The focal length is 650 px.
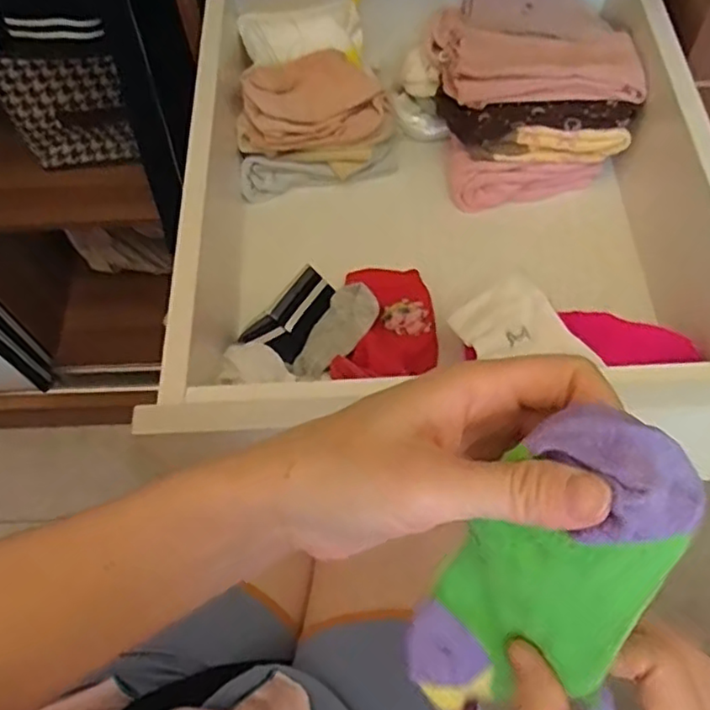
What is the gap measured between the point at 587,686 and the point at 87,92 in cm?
86.5

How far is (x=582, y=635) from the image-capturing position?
23.5 centimetres

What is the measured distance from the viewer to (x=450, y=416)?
0.22m

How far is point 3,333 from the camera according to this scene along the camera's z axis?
3.571 ft

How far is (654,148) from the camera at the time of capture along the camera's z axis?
1.955 feet

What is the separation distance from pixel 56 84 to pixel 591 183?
0.66m

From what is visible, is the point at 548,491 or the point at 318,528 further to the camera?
the point at 318,528

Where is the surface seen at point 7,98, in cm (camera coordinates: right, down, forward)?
(-45.0, -33.3, 83.5)

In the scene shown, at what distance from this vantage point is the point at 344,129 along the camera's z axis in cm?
61.0

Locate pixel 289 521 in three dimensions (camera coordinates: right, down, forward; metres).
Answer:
(-0.023, 0.059, 0.227)

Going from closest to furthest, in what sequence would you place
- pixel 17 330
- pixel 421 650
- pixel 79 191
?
pixel 421 650 < pixel 79 191 < pixel 17 330

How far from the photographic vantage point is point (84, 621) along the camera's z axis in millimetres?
261

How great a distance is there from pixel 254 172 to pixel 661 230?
1.307 feet

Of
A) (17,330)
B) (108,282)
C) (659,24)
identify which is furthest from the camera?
(108,282)

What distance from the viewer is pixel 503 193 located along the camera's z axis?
0.62 metres

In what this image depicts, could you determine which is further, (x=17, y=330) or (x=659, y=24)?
(x=17, y=330)

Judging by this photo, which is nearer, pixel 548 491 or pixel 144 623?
pixel 548 491

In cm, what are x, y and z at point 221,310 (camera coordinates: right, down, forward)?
(-11.6, -3.8, 56.1)

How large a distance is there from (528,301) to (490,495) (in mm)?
284

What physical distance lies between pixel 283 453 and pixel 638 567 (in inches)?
4.87

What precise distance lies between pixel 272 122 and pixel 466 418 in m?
0.46

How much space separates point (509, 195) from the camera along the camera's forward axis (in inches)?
24.37

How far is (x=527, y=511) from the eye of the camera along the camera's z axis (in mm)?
201
